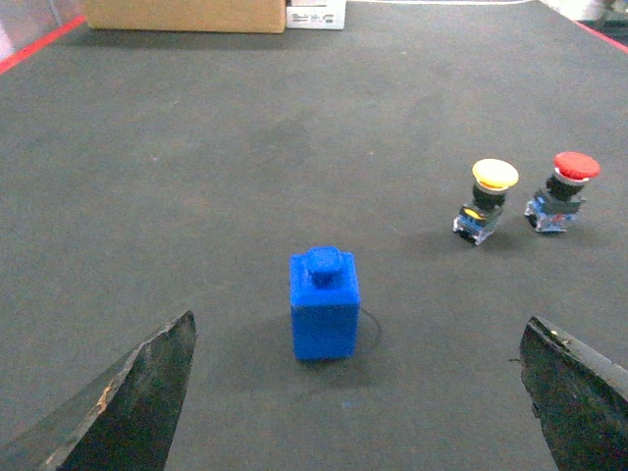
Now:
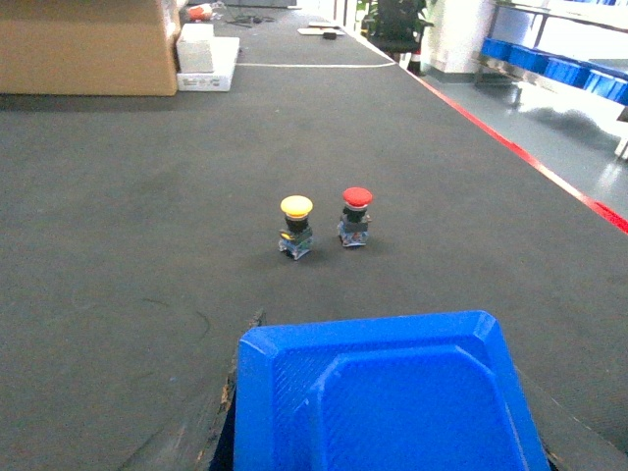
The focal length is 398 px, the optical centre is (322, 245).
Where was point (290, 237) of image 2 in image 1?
[479, 216]
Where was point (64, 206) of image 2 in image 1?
[180, 155]
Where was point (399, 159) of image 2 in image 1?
[574, 117]
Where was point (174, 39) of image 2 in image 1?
out of view
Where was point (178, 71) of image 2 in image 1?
[287, 3]
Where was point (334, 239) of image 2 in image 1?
[519, 221]
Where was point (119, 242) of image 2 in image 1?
[248, 204]
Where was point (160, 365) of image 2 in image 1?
[326, 382]
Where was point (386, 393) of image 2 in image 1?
out of view
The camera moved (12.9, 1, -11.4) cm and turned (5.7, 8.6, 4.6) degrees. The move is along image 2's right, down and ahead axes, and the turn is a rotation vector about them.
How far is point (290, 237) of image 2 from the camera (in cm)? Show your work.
In image 1: (479, 216)
Lens distortion: small
With the camera's turn undone = (479, 216) rotated by (-5.7, -8.6, -4.6) degrees = (412, 247)
Disparity in x = 412 - 290 = 122 px
Pixels from centre = 412 - 322 = 90 px
Depth = (focal length * move right - pixels from centre * move ahead) / disparity = (398 * 12.9 - 90 * (-11.4)) / 122 = (5134.2 - (-1026)) / 122 = 6160.2 / 122 = 50.5 cm
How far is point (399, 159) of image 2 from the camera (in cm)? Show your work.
In image 1: (574, 117)
Lens distortion: small
With the camera's turn undone = (574, 117) rotated by (-5.7, -8.6, -4.6) degrees = (484, 152)
Disparity in x = 484 - 399 = 85 px
Pixels from centre = 484 - 322 = 162 px
Depth = (focal length * move right - pixels from centre * move ahead) / disparity = (398 * 12.9 - 162 * (-11.4)) / 85 = (5134.2 - (-1846.8)) / 85 = 6981 / 85 = 82.1 cm
